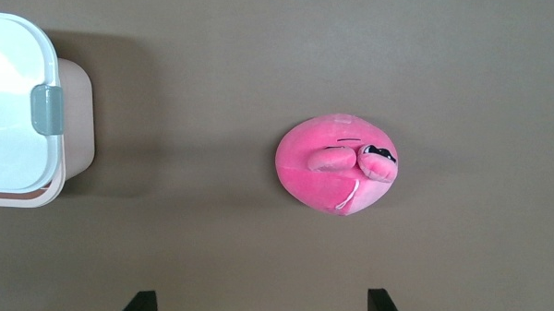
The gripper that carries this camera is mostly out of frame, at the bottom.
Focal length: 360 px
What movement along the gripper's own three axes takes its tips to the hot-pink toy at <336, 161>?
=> 7.5cm to the right, 3.4cm up and 28.0cm forward
